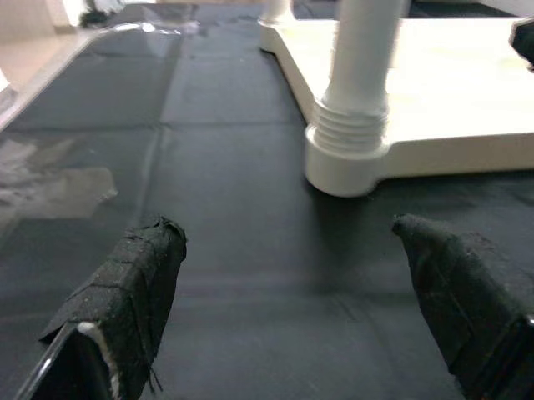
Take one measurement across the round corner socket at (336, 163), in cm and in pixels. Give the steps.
Actual size ≈ 5.8 cm
Opposite edges: (305, 156), (381, 174)
Size in the image = √((381 - 305)² + (174 - 156)²) = 78 px
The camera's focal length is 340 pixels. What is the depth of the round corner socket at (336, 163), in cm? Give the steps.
Distance from the camera = focal length × actual size / size in the image = 340 × 5.8 / 78 = 25.3 cm
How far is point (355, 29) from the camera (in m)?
0.193
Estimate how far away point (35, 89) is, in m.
0.391
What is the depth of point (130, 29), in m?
0.583
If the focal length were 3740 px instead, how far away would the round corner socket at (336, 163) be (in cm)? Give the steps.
Distance from the camera = focal length × actual size / size in the image = 3740 × 5.8 / 78 = 278.1 cm
